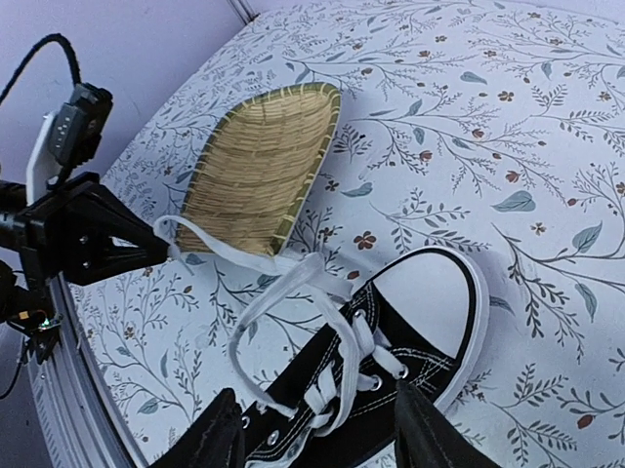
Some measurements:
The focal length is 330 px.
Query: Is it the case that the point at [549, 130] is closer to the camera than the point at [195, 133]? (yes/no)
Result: yes
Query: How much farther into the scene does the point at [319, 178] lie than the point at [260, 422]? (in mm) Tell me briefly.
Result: The front-to-back separation from the point at [260, 422] back to the point at [319, 178] is 135mm.
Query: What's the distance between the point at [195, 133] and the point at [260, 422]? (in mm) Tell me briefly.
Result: Going straight from the point at [195, 133] to the point at [260, 422] covers 423mm.
